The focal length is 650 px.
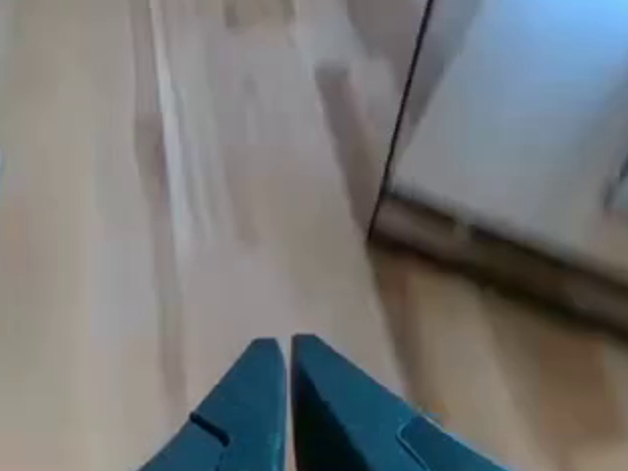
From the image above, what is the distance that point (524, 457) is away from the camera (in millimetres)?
268

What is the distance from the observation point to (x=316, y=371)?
8.9 cm

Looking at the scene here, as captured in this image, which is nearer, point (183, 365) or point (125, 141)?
point (183, 365)

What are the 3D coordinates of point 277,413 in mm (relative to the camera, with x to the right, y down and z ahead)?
(-4, 21, 75)

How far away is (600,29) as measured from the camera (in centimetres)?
34.3

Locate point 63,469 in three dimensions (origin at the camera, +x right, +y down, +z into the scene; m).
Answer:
(-0.099, 0.093, 0.245)

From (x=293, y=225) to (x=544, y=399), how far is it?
0.437 ft

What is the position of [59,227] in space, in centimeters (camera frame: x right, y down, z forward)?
(-12.5, -0.4, 30.6)

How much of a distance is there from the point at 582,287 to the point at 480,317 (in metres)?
0.047

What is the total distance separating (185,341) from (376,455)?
22.4 cm

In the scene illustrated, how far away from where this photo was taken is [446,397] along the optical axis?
0.914ft

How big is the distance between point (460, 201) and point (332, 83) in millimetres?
130

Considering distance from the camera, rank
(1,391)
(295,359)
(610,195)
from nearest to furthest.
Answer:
1. (295,359)
2. (1,391)
3. (610,195)

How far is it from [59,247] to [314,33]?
199 mm

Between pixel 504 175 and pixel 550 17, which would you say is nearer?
pixel 504 175

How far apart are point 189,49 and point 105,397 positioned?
214 mm

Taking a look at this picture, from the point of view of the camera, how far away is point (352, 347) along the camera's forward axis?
0.286 metres

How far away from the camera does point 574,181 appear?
0.946ft

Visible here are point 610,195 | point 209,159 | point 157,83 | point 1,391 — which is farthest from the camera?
point 157,83

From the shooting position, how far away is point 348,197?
1.085ft

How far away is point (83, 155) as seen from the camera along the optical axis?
0.331 meters

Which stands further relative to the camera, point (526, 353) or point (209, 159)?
point (209, 159)

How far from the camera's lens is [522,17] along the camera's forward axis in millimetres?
344
